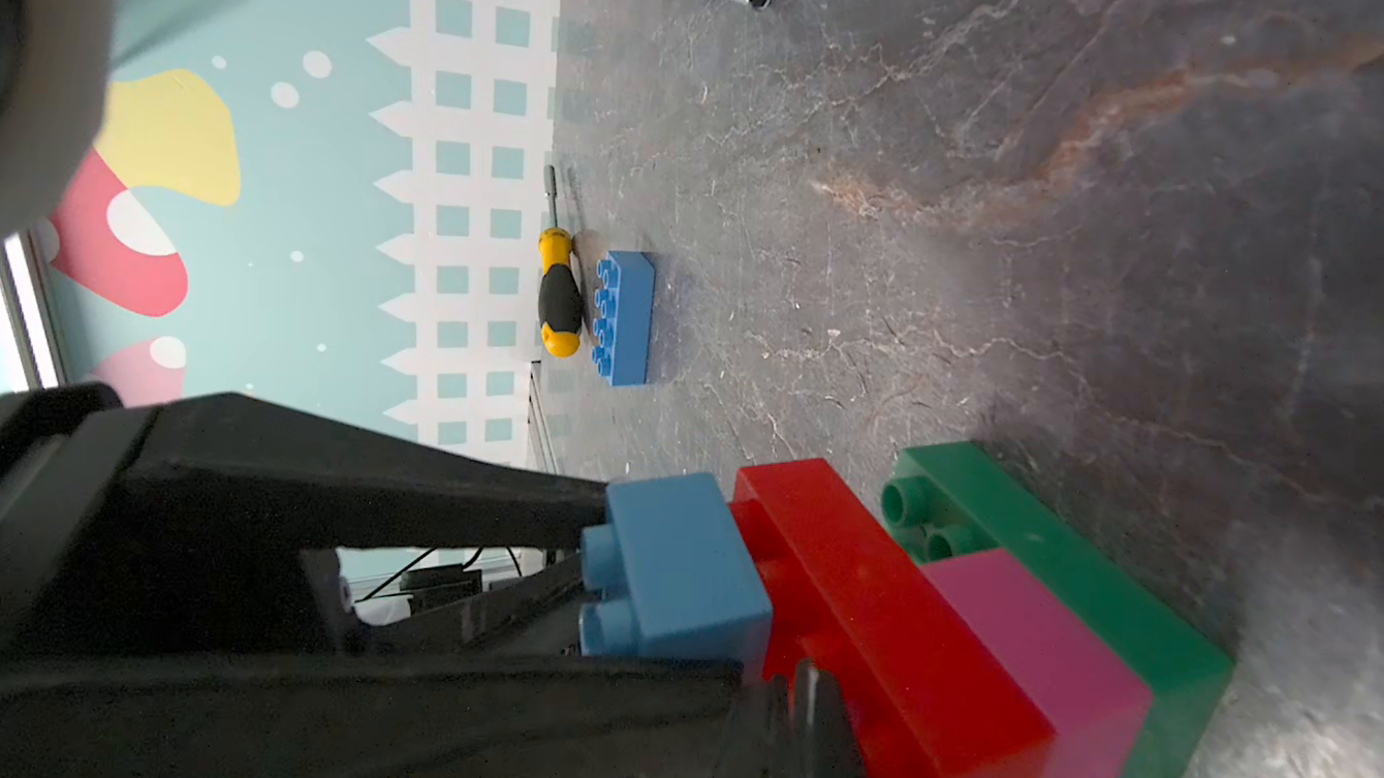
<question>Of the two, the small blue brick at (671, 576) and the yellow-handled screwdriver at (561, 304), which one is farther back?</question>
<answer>the yellow-handled screwdriver</answer>
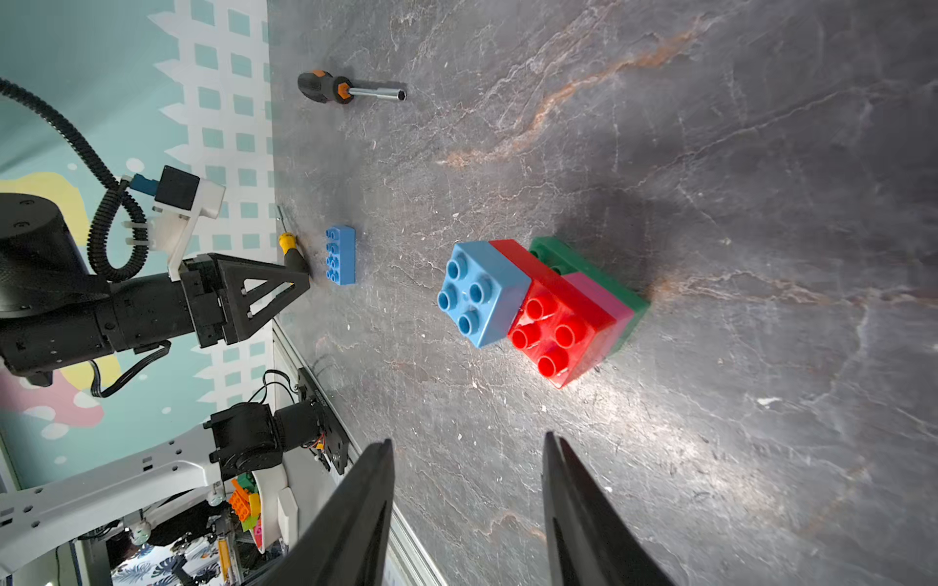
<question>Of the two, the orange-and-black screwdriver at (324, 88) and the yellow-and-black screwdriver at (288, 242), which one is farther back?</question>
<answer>the yellow-and-black screwdriver</answer>
